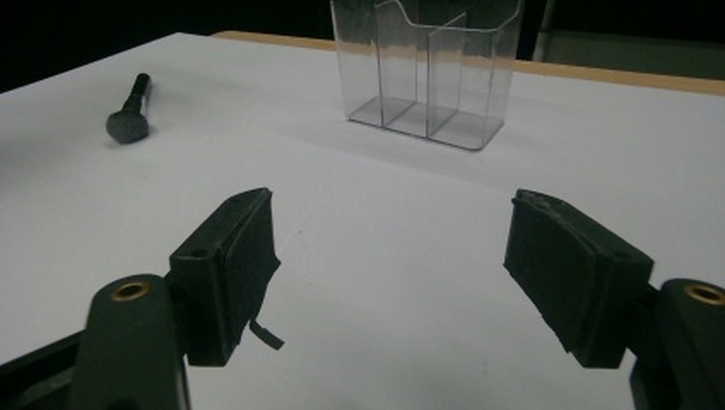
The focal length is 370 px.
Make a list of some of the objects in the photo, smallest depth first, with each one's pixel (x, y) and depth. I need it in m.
clear plastic organizer: [436, 70]; 0.251 m
black makeup brush: [127, 125]; 0.332 m

